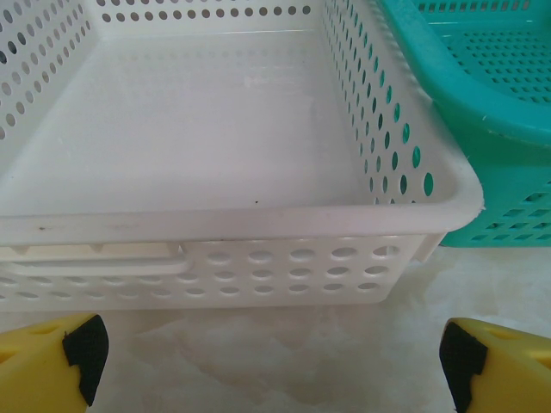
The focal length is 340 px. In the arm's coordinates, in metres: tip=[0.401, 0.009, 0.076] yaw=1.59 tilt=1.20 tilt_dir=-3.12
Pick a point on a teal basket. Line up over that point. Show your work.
Teal basket: pixel (477, 55)
Going straight down, the gripper lands at: (272, 393)
Offset right in the image ≈ 0.191 m
Offset up in the image ≈ 0.280 m
Image right, in the arm's axes = (cos(yaw), sin(yaw)) = (cos(1.59), sin(1.59)) = (-0.019, 1.000)
Image up, in the arm's axes = (-sin(yaw), cos(yaw)) = (-1.000, -0.019)
Move = offset right · image right + offset up · image up = 0.191 · (-0.019, 1.000) + 0.280 · (-1.000, -0.019) = (-0.284, 0.186) m
New position = tip + move = (0.401, 0.009) + (-0.284, 0.186) = (0.117, 0.195) m
Distance to move = √((-0.284)² + 0.186²) = 0.339 m
Lined up already (within 0.02 m)? 0.339 ≥ 0.02, so no
